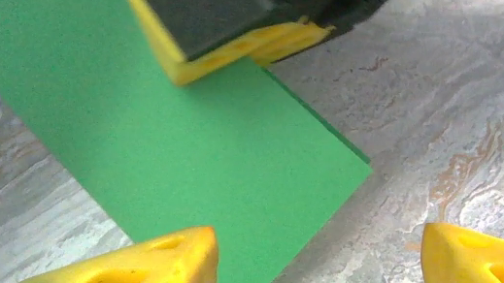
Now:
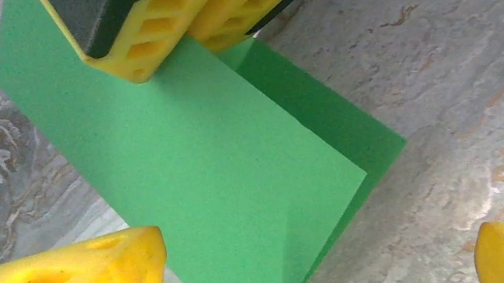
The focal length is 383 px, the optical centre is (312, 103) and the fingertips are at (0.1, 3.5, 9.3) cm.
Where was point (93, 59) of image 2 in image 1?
[185, 62]
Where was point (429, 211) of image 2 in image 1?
[383, 216]
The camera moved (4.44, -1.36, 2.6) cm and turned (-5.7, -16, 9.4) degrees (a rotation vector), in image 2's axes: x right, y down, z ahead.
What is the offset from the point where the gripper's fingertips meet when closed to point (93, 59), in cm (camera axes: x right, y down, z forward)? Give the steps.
In image 1: (185, 62)
Lens distortion: small
Without the rotation = (185, 62) rotated by (5.7, 16, -9.4) degrees = (287, 38)
Parallax in x = 287 - 93 = 194 px
Pixels from centre = 287 - 312 = -25 px
Depth = (focal length * move right - pixels from centre * move ahead) / parallax = (383 * 4.44 - (-25) * 2.6) / 194 = (1700.52 - (-65)) / 194 = 1765.52 / 194 = 9.1 cm
Right of the camera = (x - centre x) * depth / focal length = (93 - 312) * 9.1 / 383 = -5.2 cm
Down from the camera = (y - centre y) * depth / focal length = (59 - 103) * 9.1 / 383 = -1.0 cm
Offset = (right, down, depth) - fingertips = (-5.2, -1.0, 9.1) - (0.1, 3.5, 9.3) = (-5.3, -4.5, -0.2) cm
Would closing now pinch that exact spot? no
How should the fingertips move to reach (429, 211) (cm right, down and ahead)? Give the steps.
In image 1: (383, 216)
Lens distortion: small
Without the rotation = (383, 216) rotated by (5.7, 16, -9.4) degrees = (516, 162)
Parallax in x = 516 - 429 = 87 px
Pixels from centre = 516 - 312 = 204 px
Depth = (focal length * move right - pixels from centre * move ahead) / parallax = (383 * 4.44 - 204 * 2.6) / 87 = (1700.52 - 530.4) / 87 = 1170.12 / 87 = 13.4 cm
Right of the camera = (x - centre x) * depth / focal length = (429 - 312) * 13.4 / 383 = 4.1 cm
Down from the camera = (y - centre y) * depth / focal length = (211 - 103) * 13.4 / 383 = 3.8 cm
Offset = (right, down, depth) - fingertips = (4.1, 3.8, 13.4) - (0.1, 3.5, 9.3) = (4.0, 0.3, 4.1) cm
Would closing now pinch that exact spot? no
